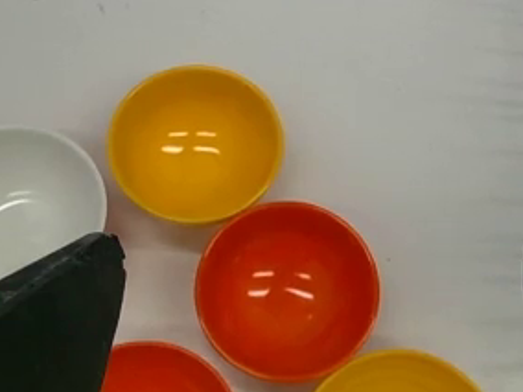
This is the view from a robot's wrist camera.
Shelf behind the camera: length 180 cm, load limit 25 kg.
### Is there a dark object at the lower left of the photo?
Yes, a dark object sticks in at the lower left.

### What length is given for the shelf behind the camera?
180 cm

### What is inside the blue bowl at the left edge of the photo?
The bowl at the left edge is white, not blue, and it looks empty.

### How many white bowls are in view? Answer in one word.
One

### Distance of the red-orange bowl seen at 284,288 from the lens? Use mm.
459

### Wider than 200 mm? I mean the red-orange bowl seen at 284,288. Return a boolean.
False

